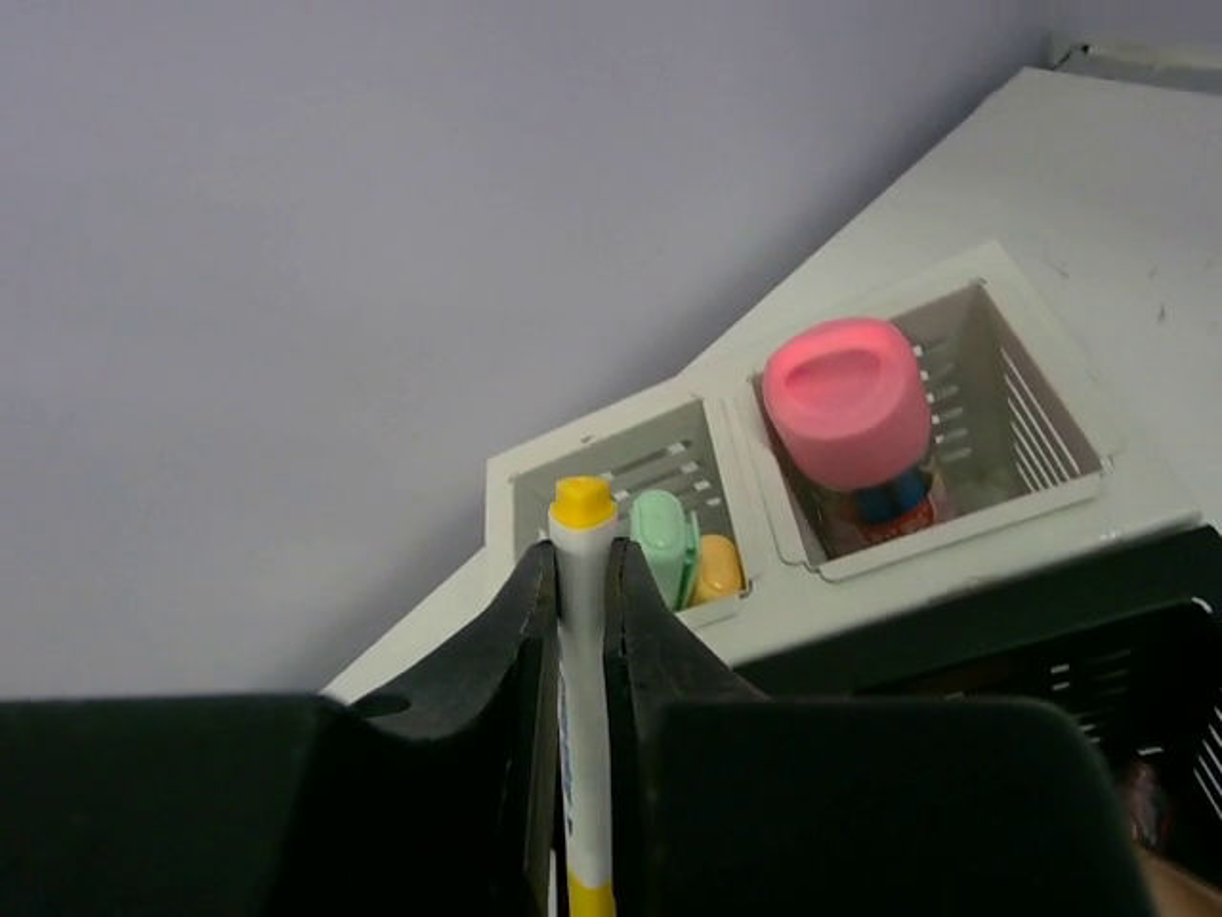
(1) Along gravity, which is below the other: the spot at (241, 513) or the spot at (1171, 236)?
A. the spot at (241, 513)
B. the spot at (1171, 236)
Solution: B.
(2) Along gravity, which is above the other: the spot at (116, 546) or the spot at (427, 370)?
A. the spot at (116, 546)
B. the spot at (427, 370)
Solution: A.
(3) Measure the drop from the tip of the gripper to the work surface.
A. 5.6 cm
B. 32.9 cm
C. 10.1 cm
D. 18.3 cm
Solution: D.
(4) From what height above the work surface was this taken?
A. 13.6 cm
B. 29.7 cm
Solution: B.
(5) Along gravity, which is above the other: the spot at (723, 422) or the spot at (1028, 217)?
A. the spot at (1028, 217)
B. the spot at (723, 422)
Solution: B.
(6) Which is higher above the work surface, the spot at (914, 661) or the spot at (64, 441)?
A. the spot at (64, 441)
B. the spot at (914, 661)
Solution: A.
